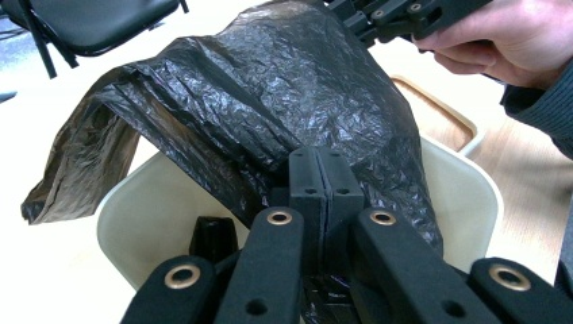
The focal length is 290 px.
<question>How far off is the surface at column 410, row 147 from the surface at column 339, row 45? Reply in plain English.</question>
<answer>Close to 7.3 centimetres.</answer>
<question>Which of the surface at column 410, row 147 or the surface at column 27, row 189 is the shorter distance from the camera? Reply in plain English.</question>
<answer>Pretty sure it's the surface at column 410, row 147.</answer>
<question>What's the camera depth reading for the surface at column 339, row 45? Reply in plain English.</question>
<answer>It's about 17.0 centimetres away.</answer>
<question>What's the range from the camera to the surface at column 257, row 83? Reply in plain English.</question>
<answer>The depth is 13.9 centimetres.</answer>
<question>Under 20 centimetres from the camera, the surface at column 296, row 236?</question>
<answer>yes</answer>
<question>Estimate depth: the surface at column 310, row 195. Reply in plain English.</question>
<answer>Somewhere near 7.9 centimetres.</answer>
